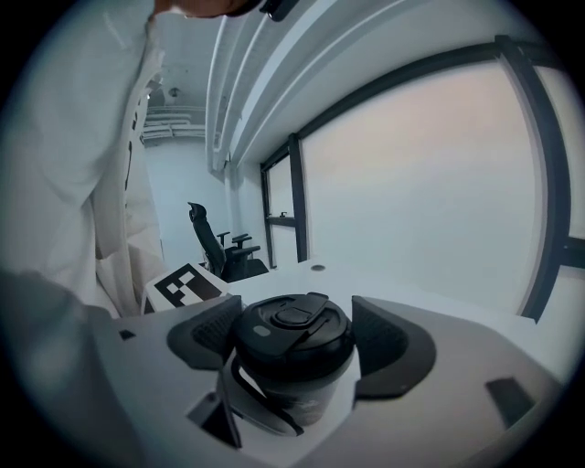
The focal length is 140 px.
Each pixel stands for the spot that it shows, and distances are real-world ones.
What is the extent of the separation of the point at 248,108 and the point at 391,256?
173.7 centimetres

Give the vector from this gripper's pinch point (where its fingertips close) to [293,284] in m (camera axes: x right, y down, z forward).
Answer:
(0.008, 0.146, 0.385)

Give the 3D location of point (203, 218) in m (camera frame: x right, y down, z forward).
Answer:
(-0.889, -0.121, 1.210)

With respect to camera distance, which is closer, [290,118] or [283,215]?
[290,118]

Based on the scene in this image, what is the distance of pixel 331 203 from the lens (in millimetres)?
1064

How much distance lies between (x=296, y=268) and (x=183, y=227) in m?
2.784

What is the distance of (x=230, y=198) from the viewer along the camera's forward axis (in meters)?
2.362

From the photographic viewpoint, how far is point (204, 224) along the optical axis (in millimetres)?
1180

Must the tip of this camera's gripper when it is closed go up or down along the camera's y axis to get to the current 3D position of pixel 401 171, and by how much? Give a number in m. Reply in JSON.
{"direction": "up", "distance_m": 0.374}

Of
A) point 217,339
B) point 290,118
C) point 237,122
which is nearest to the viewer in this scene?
point 217,339

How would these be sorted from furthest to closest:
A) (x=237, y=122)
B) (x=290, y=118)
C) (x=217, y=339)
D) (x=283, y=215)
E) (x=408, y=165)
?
(x=283, y=215)
(x=237, y=122)
(x=290, y=118)
(x=408, y=165)
(x=217, y=339)

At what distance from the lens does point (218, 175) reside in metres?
2.495

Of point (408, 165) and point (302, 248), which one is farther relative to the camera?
point (302, 248)

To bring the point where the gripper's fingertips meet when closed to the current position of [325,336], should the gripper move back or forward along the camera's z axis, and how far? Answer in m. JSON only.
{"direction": "back", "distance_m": 0.037}

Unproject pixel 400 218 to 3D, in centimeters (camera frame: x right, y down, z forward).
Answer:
(58.8, -6.8, 64.3)

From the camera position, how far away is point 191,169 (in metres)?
2.219

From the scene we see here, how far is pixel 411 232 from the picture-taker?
1.971 ft

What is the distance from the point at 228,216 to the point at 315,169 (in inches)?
80.75

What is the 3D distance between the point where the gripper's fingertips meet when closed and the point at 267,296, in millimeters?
369

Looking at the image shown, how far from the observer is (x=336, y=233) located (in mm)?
1066

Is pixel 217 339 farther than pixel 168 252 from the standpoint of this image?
No

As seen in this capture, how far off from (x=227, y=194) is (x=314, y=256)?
201.7cm

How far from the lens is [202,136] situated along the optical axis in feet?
6.840

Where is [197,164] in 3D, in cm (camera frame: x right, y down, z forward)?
(-191.2, -132.4, 226.4)

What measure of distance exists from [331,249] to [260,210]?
139.2 cm

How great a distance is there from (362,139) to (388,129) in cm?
18.3

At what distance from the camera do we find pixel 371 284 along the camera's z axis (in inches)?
16.83
